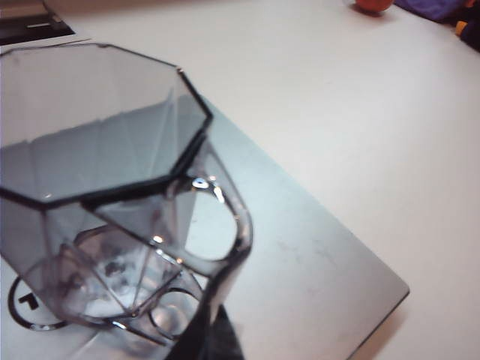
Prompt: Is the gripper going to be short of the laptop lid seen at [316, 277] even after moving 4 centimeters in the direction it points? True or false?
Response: true

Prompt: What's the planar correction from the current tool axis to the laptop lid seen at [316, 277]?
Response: right 4.9 centimeters, down 6.7 centimeters

